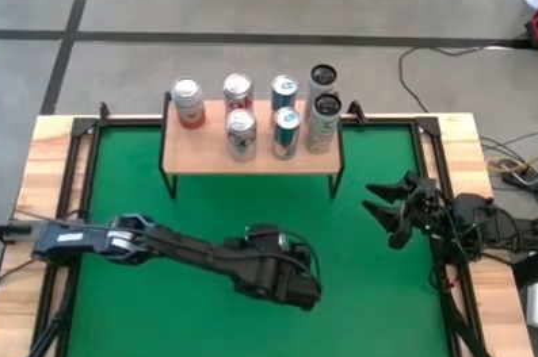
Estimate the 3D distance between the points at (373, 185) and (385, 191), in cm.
2.9
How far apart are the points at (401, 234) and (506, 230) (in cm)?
21.9
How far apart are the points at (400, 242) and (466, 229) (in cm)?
12.2
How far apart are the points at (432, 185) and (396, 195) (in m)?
0.10
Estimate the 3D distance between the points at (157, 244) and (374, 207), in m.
0.43
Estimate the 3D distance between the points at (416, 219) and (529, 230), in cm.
21.9
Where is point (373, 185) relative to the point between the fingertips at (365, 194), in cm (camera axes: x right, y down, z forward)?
2.0, -1.7, 1.0
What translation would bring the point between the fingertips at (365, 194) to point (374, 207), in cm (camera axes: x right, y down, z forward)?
1.0, 2.6, -3.1
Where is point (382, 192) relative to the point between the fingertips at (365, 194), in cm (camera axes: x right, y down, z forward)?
4.2, -0.2, 1.6
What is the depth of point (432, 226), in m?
0.85
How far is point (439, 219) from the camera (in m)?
0.84
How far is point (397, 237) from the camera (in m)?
0.81
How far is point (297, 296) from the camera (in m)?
0.76
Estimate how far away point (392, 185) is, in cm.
90.3
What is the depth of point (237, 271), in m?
0.70
